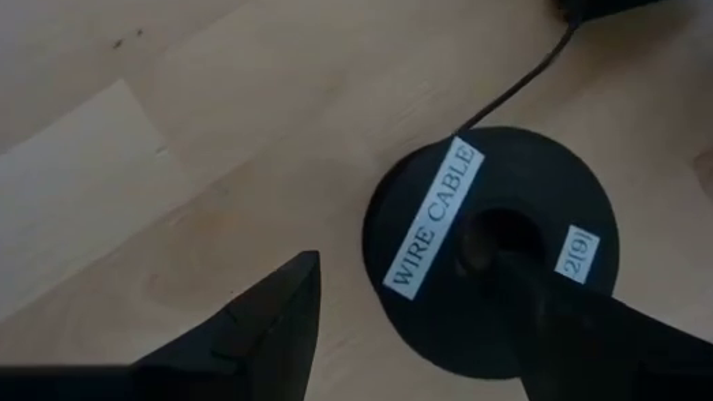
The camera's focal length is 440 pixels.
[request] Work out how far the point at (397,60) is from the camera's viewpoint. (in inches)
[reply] 5.7 inches
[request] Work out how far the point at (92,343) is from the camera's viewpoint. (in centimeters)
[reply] 14.2 centimeters
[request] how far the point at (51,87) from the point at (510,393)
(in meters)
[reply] 0.181 meters
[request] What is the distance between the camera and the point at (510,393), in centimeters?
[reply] 15.3 centimeters
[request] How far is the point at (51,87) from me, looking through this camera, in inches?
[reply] 5.4 inches
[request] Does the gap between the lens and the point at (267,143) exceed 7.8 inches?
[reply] No
